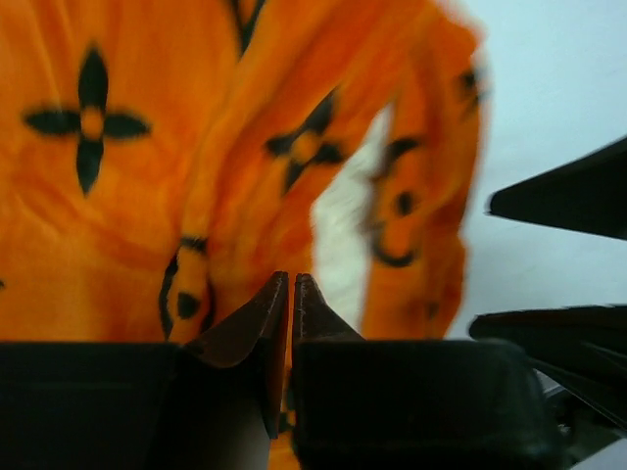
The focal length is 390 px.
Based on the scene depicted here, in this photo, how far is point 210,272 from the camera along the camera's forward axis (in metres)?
0.20

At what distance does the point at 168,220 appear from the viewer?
0.629ft

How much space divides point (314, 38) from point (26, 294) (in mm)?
185

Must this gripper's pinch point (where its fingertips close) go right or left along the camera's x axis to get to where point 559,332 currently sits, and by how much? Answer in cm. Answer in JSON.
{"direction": "right", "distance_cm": 10.0}

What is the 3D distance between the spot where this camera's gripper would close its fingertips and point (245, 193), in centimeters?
6.6

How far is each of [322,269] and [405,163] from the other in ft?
0.25

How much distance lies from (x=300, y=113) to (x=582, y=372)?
167 millimetres

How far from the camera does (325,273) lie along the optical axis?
0.707 ft

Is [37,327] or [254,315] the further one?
[37,327]

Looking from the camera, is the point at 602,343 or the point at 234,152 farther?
the point at 234,152

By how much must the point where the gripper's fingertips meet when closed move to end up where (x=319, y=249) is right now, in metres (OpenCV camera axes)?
(0.011, -0.010, 0.065)

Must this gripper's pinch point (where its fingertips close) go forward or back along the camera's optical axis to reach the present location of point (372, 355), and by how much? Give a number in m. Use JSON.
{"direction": "back", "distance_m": 0.116}

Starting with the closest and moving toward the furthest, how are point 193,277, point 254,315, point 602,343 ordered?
point 254,315 → point 602,343 → point 193,277

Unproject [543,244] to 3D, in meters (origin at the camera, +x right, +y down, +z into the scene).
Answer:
(0.260, 0.009, 0.424)

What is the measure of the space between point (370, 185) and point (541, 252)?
0.31 metres

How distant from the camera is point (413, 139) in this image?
0.22m

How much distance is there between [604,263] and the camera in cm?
46.8

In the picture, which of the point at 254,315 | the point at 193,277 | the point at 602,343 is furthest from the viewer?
the point at 193,277

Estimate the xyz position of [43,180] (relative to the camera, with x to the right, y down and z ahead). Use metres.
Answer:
(-0.124, -0.026, 0.175)

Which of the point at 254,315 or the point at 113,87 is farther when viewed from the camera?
the point at 113,87

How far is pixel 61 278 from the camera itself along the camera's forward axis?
0.18 meters

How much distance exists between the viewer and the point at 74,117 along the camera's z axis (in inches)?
6.96

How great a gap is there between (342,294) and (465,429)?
190 millimetres

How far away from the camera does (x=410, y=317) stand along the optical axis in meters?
0.24

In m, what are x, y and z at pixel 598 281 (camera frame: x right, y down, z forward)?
(0.353, 0.056, 0.465)

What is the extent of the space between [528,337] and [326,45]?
163 millimetres

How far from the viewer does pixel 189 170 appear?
19.0cm
